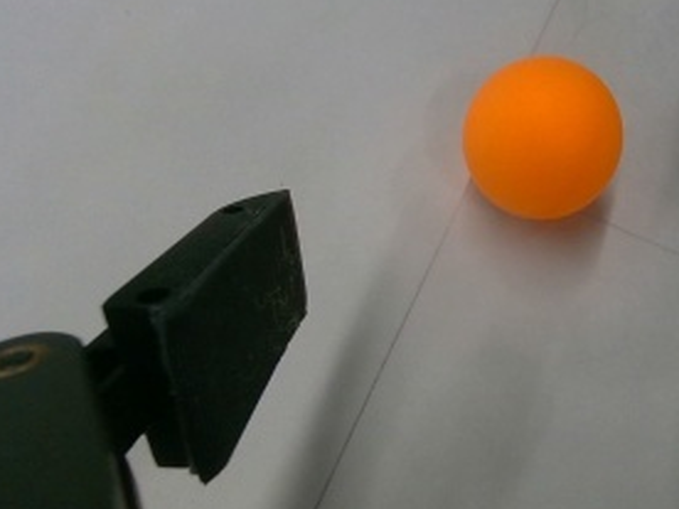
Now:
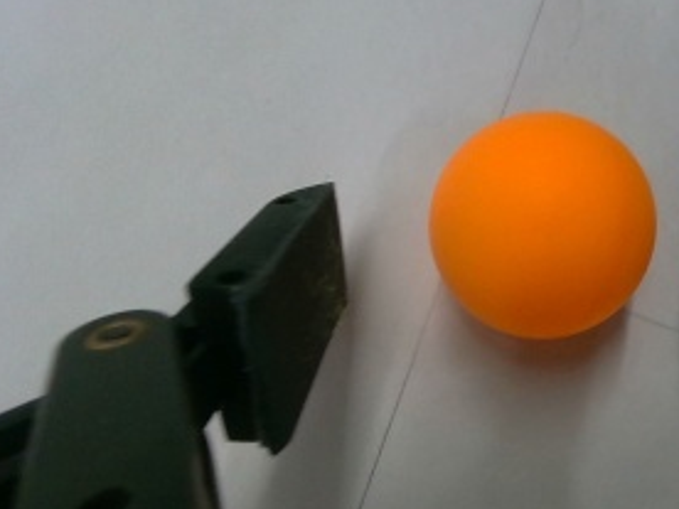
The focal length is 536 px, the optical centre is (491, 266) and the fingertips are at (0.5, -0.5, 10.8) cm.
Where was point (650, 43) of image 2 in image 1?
[639, 35]
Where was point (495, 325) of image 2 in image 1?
[506, 208]
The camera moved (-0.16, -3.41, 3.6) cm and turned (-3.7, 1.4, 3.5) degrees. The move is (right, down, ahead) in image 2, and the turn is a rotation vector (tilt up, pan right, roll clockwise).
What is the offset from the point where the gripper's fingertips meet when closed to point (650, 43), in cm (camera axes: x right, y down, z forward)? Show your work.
Match in image 1: (639, 35)
Lens distortion: small
Without the rotation = (639, 35) rotated by (3.7, -1.4, -3.5) degrees = (614, -14)
Disparity in y = -14 - 43 = -57 px
Pixels from centre = -14 - 266 = -280 px
Depth = (focal length × move down - pixels from centre × move ahead) / disparity = (536 × (-3.41) - (-280) × 3.6) / (-57) = (-1827.76 - (-1008)) / (-57) = -819.76 / (-57) = 14.4 cm
Right of the camera = (x - centre x) × depth / focal length = (650 - 491) × 14.4 / 536 = 4.3 cm
Down from the camera = (y - centre y) × depth / focal length = (43 - 266) × 14.4 / 536 = -6.0 cm
Offset = (right, down, depth) - fingertips = (4.3, -6.0, 14.4) - (0.5, -0.5, 10.8) = (3.8, -5.5, 3.6) cm
Between the fingers? no
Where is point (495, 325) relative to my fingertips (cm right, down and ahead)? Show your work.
Match in image 1: (506, 208)
Lens distortion: small
Without the rotation = (506, 208) rotated by (3.7, -1.4, -3.5) degrees = (488, 172)
Disparity in y = 172 - 325 = -153 px
Pixels from centre = 172 - 266 = -94 px
Depth = (focal length × move down - pixels from centre × move ahead) / disparity = (536 × (-3.41) - (-94) × 3.6) / (-153) = (-1827.76 - (-338.4)) / (-153) = -1489.36 / (-153) = 9.7 cm
Right of the camera = (x - centre x) × depth / focal length = (495 - 491) × 9.7 / 536 = 0.1 cm
Down from the camera = (y - centre y) × depth / focal length = (325 - 266) × 9.7 / 536 = 1.1 cm
Offset = (right, down, depth) - fingertips = (0.1, 1.1, 9.7) - (0.5, -0.5, 10.8) = (-0.4, 1.6, -1.1) cm
Between the fingers? maybe
